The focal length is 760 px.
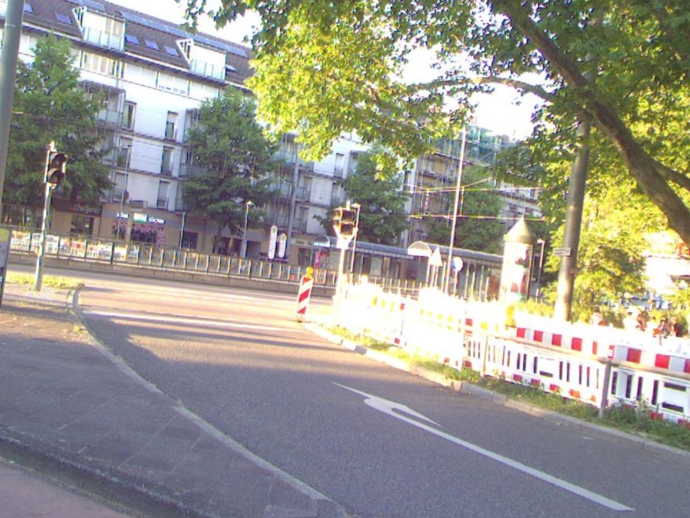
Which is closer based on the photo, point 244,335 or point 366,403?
point 366,403

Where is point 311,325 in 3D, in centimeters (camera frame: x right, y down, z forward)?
(-91, 167, 1974)

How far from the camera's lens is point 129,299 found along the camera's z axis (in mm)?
19832

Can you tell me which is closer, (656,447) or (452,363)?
(656,447)

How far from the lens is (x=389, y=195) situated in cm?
6888

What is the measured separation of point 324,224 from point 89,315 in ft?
185

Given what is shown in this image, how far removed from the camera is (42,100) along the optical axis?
46649 millimetres

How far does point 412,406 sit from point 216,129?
168ft

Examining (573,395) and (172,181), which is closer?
(573,395)

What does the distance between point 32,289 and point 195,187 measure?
39159 mm

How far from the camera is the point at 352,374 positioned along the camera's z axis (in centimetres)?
1184

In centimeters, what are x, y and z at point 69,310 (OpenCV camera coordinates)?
(-516, 92, 1379)

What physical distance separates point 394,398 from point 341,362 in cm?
326

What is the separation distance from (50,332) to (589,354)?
7618 millimetres

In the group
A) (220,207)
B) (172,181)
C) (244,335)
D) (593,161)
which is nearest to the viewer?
(244,335)

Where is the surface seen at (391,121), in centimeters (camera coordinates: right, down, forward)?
(141, -415, 2435)

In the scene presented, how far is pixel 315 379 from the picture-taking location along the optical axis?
1058cm

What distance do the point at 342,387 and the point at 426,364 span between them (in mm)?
4262

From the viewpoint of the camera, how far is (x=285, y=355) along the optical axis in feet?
41.9

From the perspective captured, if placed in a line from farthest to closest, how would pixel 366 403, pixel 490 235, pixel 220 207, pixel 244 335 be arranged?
pixel 490 235 > pixel 220 207 > pixel 244 335 > pixel 366 403

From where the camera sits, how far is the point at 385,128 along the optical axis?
80.3 feet

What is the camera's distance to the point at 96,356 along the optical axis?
872 centimetres

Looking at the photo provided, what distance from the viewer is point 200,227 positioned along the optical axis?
63651 mm
